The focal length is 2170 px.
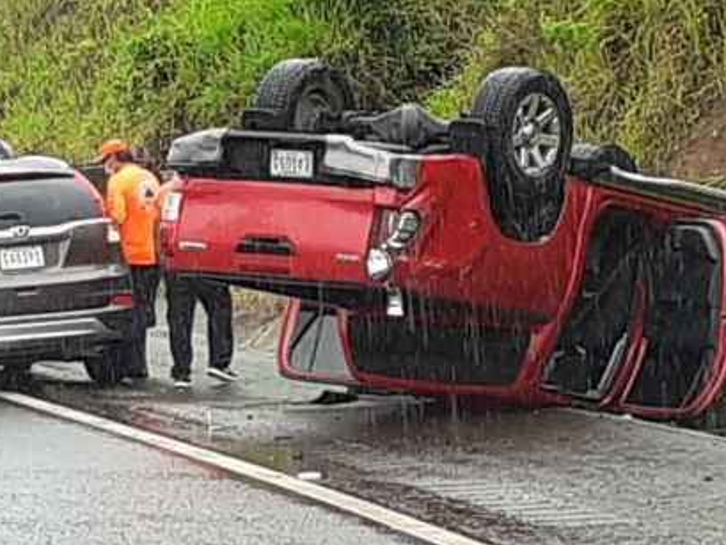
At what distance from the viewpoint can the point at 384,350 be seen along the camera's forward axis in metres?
12.8

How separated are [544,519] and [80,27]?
862 inches

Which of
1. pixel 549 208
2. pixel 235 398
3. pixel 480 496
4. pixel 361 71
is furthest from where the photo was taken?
pixel 361 71

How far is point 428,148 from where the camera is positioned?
1167 centimetres

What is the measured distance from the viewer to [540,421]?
40.5 ft

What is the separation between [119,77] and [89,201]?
32.8 feet

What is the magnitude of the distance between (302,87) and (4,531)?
4.07 meters

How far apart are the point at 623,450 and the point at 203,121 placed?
12260 millimetres

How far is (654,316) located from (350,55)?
981 cm

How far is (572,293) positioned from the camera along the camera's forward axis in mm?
12152

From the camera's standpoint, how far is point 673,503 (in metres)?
9.83

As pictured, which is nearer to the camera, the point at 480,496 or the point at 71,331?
the point at 480,496

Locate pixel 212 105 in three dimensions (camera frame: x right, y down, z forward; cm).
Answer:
(-158, -174, 2268)

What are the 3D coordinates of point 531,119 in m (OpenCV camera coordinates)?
(0.92, -0.83, 11.74)

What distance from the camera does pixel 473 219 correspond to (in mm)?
11395

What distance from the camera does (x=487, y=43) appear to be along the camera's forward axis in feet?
63.7

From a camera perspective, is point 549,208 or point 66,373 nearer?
point 549,208

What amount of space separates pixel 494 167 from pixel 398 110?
68 centimetres

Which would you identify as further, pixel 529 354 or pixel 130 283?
pixel 130 283

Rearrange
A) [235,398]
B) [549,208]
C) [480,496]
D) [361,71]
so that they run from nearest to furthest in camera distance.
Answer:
[480,496]
[549,208]
[235,398]
[361,71]

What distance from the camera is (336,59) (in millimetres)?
21602

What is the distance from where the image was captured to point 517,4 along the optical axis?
1919 centimetres

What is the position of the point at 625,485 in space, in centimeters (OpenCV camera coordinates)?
(125, 101, 1028)
